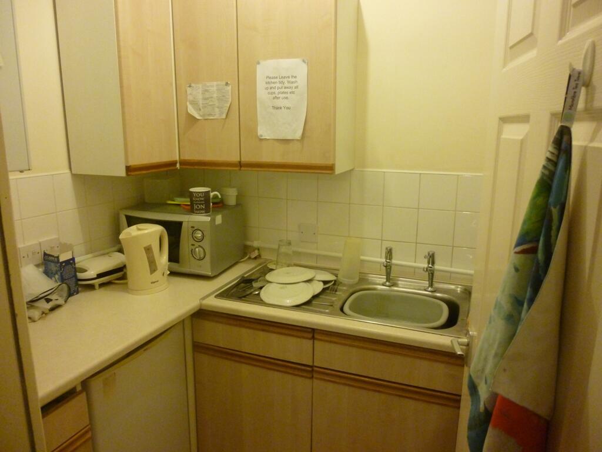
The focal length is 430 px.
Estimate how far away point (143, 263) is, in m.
1.654
